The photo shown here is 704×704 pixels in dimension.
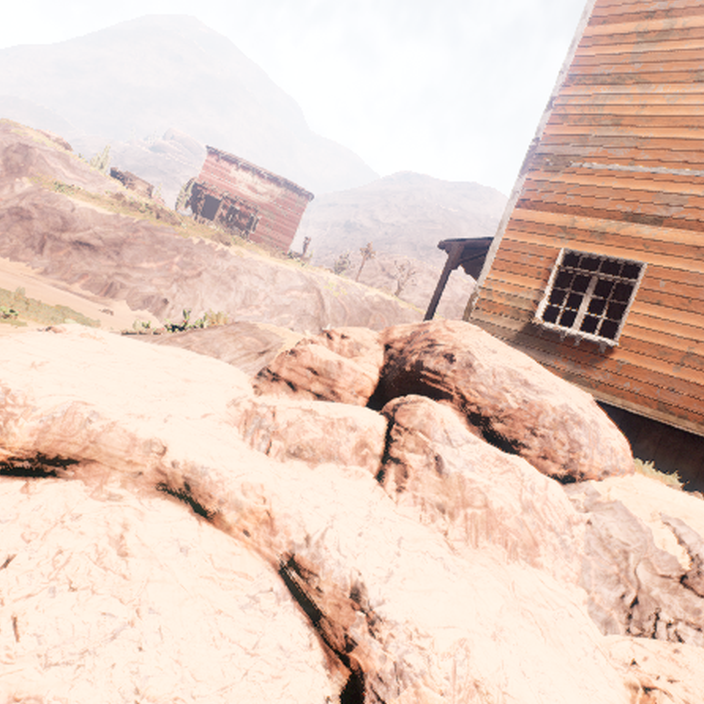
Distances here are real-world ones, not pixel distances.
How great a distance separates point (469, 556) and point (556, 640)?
621 mm

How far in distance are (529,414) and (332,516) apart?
214 cm

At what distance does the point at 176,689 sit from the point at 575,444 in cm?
351

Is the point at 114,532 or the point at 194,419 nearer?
the point at 114,532

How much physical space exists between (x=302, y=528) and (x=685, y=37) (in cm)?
1111

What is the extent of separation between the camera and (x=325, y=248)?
236 feet

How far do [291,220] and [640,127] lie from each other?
127 ft

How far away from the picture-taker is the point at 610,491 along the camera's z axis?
4.36 m

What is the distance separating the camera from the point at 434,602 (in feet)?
9.16

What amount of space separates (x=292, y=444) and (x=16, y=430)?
1.82 m

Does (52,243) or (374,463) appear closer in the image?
(374,463)

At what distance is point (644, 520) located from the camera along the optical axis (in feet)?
13.3

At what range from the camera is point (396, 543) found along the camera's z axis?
10.6ft

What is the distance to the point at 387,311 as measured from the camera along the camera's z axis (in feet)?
104

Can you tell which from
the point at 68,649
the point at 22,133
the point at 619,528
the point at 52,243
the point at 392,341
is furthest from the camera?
the point at 22,133

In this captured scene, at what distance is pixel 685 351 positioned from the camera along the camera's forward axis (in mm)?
8226

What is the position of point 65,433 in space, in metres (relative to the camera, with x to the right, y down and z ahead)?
(-1.55, 0.43, 2.65)

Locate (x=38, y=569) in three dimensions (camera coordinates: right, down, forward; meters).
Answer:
(-1.38, 0.95, 2.20)

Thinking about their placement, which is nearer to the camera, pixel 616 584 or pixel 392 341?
pixel 616 584

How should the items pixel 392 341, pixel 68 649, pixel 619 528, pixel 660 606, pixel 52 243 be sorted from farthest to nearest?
pixel 52 243 > pixel 392 341 > pixel 619 528 > pixel 660 606 > pixel 68 649

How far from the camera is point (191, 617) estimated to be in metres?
2.31

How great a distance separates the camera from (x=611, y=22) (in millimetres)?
9944

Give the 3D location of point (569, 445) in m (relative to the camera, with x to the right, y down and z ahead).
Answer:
(1.78, 0.76, 4.36)
